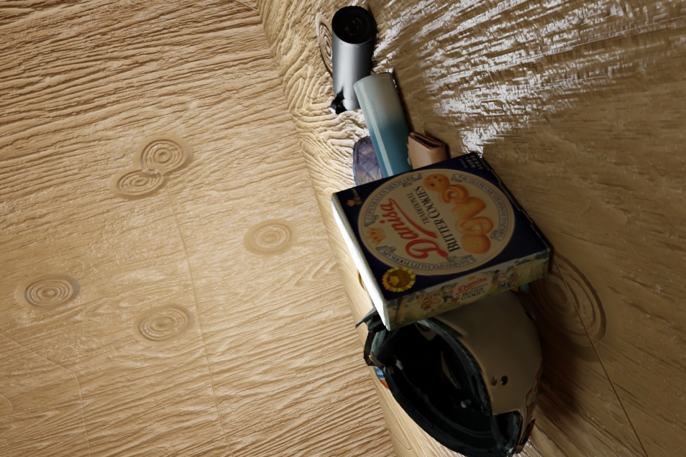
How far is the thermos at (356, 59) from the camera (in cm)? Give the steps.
Edges: (354, 5), (352, 110)
Physical size across the view: about 18.1 cm
Apparent size = sqrt((354 - 352)^2 + (110 - 5)^2) = 105 px
Focal length: about 660 px
Distance = focal length * physical size / apparent size = 660 * 18.1 / 105 = 113.8 cm
